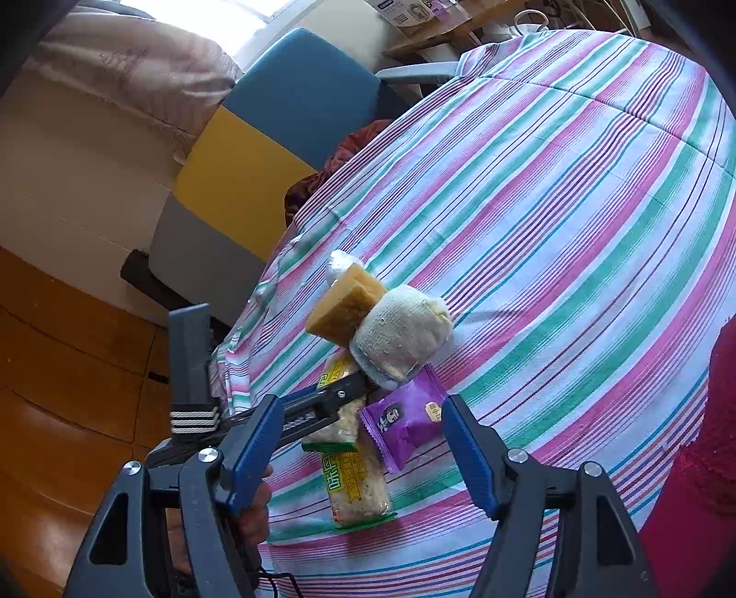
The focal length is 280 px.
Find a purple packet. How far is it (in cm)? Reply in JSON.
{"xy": [405, 421], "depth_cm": 16.9}
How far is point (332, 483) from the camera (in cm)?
20.2
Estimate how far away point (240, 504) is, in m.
0.06
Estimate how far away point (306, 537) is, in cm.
21.9
